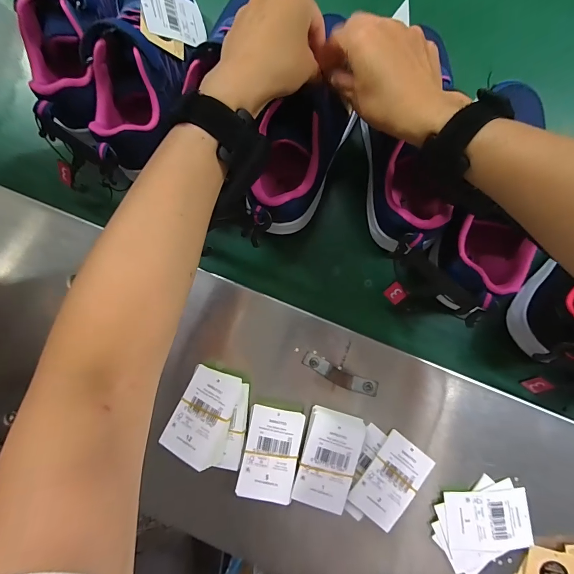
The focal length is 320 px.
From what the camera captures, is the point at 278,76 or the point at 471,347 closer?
the point at 278,76

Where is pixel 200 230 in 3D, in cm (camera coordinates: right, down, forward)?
(-5.7, -3.7, 21.1)

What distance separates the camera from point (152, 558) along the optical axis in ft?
2.71

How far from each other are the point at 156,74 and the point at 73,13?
0.10 metres

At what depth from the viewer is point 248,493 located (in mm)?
304

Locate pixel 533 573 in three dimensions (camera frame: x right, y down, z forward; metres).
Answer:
(0.226, 0.262, 0.306)

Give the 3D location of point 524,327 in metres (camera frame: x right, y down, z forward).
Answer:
(0.242, 0.041, 0.329)

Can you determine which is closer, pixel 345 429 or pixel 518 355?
pixel 345 429

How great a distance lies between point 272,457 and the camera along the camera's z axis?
307mm

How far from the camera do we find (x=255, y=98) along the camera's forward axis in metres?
0.20

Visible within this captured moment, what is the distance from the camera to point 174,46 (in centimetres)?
32.8

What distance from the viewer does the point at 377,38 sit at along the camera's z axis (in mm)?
228

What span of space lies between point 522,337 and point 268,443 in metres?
0.28

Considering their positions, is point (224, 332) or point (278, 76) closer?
point (278, 76)

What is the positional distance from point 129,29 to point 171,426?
0.37 m

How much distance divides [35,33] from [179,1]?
0.490 feet

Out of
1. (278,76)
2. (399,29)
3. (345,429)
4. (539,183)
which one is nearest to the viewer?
(539,183)

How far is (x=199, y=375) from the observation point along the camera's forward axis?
31.2cm

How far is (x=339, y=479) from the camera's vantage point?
0.996 feet

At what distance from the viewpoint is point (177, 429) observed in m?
0.30

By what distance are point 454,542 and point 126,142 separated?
0.48m

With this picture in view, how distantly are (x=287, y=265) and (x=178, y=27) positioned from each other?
0.28 metres

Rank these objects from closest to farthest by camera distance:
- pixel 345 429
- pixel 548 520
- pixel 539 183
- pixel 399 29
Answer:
pixel 539 183 < pixel 399 29 < pixel 345 429 < pixel 548 520
